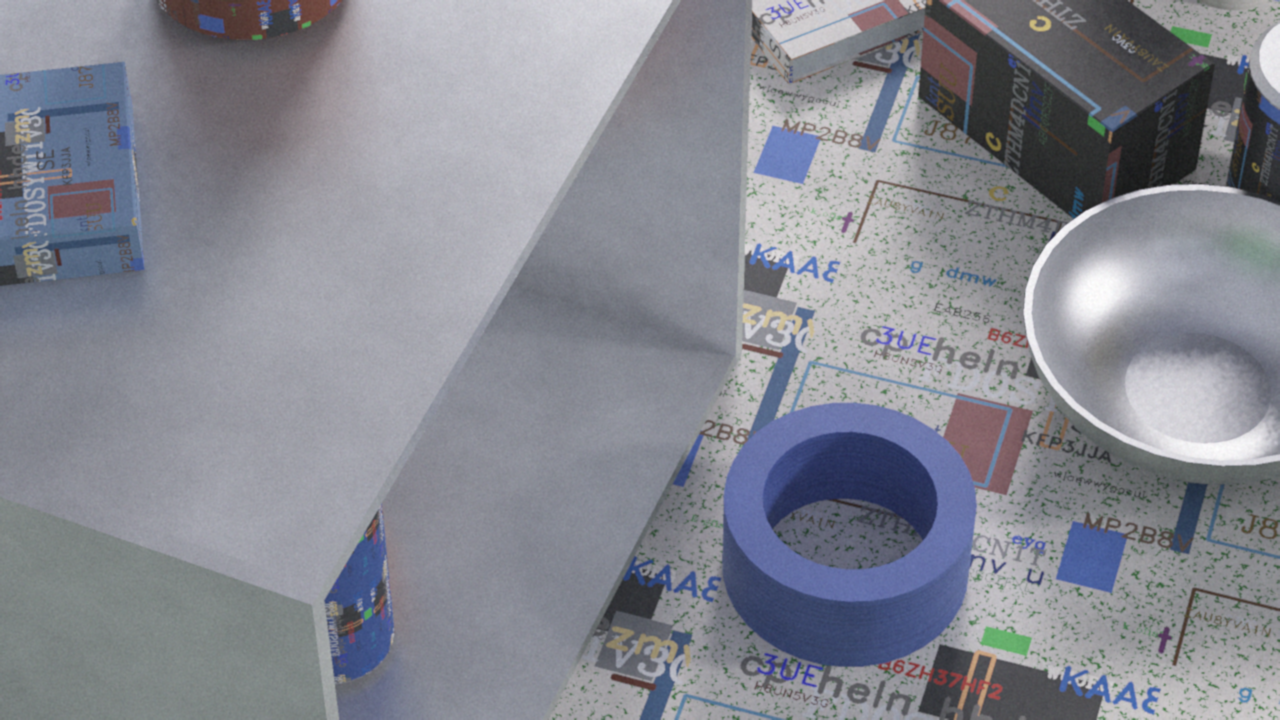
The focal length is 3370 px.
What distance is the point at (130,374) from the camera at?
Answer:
Roughly 1.17 m
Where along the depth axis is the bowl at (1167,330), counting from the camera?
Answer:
Roughly 1.58 m
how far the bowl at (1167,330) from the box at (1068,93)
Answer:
Roughly 0.12 m
